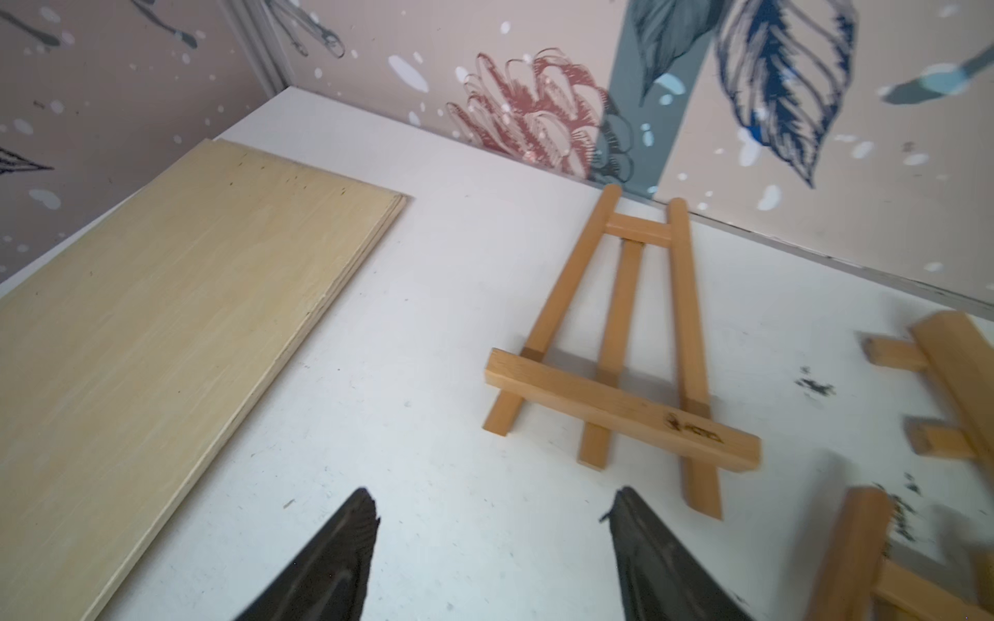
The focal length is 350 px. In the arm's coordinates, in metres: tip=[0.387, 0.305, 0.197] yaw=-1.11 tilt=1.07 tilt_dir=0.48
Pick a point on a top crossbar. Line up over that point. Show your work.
Top crossbar: at (637, 234)
Spot straight below the gripper: (505, 542)
Gap right in the image ≈ 0.136 m
Gap up in the image ≈ 0.246 m
Image right, in the arm's axes = (cos(yaw), sin(yaw)) = (cos(-1.11), sin(-1.11)) = (0.445, -0.896)
Image up, in the arm's axes = (-sin(yaw), cos(yaw)) = (0.896, 0.445)
Move = gap right × image right + gap up × image up = 0.136 × (0.445, -0.896) + 0.246 × (0.896, 0.445) = (0.281, -0.012) m
Target = tip + move = (0.387, 0.305) + (0.281, -0.012) = (0.668, 0.293) m
Length of the move = √(0.281² + (-0.012)²) = 0.281 m
Lined up already (within 0.02 m)? 0.281 ≥ 0.02, so no
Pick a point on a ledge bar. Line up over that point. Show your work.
Ledge bar: at (716, 438)
Spot straight below the gripper: (505, 542)
Gap right in the image ≈ 0.141 m
Gap up in the image ≈ 0.054 m
Image right, in the arm's axes = (cos(yaw), sin(yaw)) = (cos(-1.11), sin(-1.11)) = (0.445, -0.896)
Image up, in the arm's axes = (-sin(yaw), cos(yaw)) = (0.896, 0.445)
Move = gap right × image right + gap up × image up = 0.141 × (0.445, -0.896) + 0.054 × (0.896, 0.445) = (0.111, -0.102) m
Target = tip + move = (0.387, 0.305) + (0.111, -0.102) = (0.498, 0.203) m
Length of the move = √(0.111² + (-0.102)²) = 0.151 m
Lined up already (within 0.02 m)? 0.151 ≥ 0.02, so no
